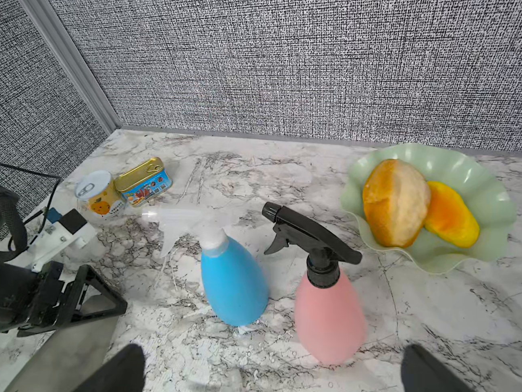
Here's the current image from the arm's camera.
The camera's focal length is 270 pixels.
Tell me if the blue bottle at (232, 275) is wider than 10 centimeters. Answer yes or no.
Answer: No
I need to know which is nearer the camera, the pink bottle at (331, 327) or the green wavy plate at (447, 166).
Answer: The pink bottle
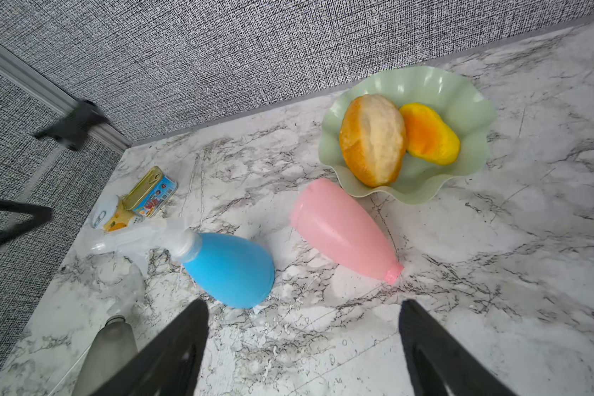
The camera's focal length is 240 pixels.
Tell me if the pink bottle at (334, 223) is wider than 2.9 centimeters. Answer yes or no.
Answer: Yes
I need to know which is nearer the camera, the pink bottle at (334, 223) or the pale green plate at (431, 86).
Answer: The pink bottle
